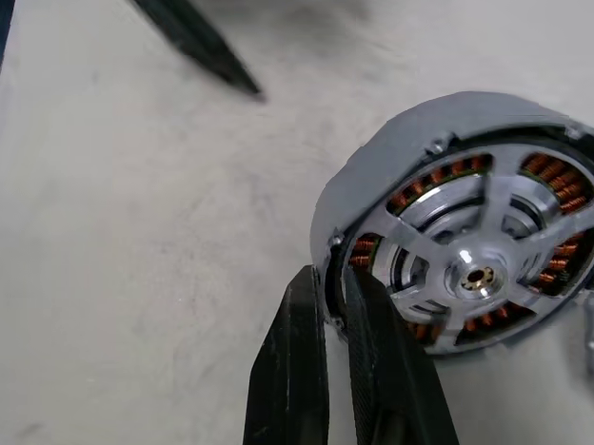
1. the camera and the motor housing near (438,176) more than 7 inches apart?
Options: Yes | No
No
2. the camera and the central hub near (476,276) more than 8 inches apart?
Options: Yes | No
No
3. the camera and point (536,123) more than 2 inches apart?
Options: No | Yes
Yes
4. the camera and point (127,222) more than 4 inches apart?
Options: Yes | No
Yes
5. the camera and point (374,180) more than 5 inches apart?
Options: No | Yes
No
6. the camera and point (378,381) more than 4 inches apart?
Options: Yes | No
No
